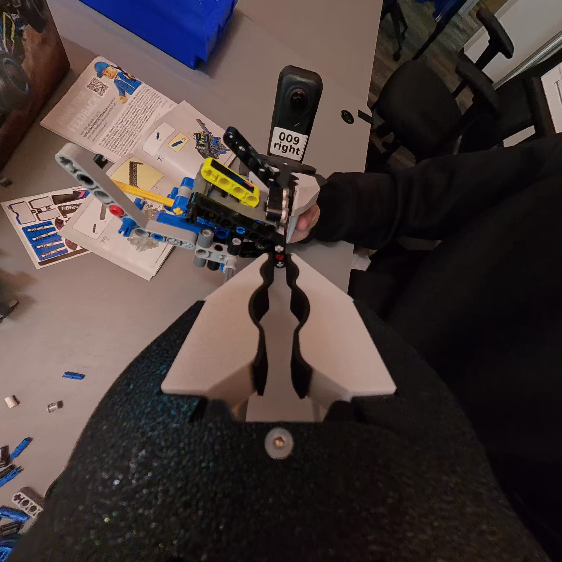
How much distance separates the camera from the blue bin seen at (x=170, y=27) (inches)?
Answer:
Maybe 13.0 in.
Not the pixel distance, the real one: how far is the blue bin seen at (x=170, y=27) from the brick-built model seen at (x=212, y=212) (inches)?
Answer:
Approximately 15.7 in.
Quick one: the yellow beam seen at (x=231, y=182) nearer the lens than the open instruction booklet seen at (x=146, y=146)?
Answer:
yes
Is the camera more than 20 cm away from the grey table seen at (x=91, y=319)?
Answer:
yes
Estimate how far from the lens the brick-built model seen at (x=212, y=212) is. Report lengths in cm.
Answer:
Looks like 12.1 cm.
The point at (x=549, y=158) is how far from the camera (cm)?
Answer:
Its depth is about 29.5 cm.
